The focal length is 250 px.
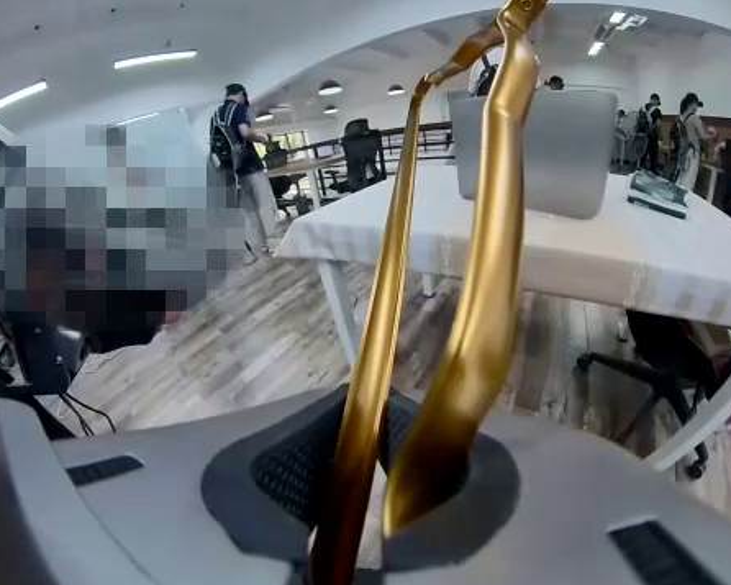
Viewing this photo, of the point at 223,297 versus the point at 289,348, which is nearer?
the point at 289,348

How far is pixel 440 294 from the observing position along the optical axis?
1.61m

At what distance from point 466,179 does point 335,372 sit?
3.554ft

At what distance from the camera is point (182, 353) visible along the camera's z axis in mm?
1527

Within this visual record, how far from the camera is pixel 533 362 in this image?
1.07 meters

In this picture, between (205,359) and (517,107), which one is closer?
(517,107)

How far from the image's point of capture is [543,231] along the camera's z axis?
0.40 m

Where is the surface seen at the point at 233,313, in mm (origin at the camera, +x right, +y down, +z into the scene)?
(-1051, 187, 1858)

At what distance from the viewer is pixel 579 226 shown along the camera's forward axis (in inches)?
15.39

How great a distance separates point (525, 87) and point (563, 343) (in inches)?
57.58

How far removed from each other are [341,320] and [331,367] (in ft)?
1.68

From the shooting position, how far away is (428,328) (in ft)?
4.56

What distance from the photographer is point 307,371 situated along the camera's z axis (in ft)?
4.31

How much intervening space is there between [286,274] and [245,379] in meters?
1.18

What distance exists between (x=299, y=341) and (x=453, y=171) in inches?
50.05

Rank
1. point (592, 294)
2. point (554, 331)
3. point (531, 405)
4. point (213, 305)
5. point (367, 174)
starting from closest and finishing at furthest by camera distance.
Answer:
point (592, 294)
point (531, 405)
point (554, 331)
point (213, 305)
point (367, 174)

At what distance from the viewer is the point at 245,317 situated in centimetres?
180.1

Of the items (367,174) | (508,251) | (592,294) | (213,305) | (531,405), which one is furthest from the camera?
(367,174)

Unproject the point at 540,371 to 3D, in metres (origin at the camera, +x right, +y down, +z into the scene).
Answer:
(0.817, 0.388, 1.024)

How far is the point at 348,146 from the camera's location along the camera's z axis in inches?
97.57

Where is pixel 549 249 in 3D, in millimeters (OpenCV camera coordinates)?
(308, -64, 355)

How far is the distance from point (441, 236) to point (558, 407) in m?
0.98

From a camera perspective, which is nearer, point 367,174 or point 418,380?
point 418,380
